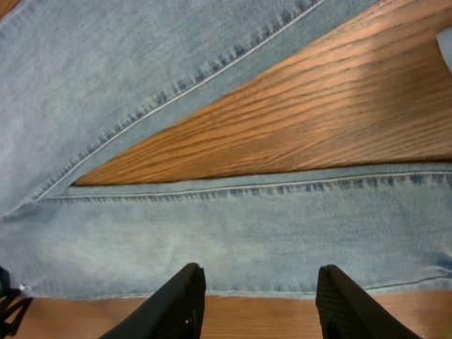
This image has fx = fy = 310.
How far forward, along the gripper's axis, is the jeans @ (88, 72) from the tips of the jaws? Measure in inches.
10.2 in.

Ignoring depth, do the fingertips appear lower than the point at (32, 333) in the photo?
No.

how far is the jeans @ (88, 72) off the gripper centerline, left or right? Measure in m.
0.183 m left.

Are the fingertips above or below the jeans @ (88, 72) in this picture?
Below.

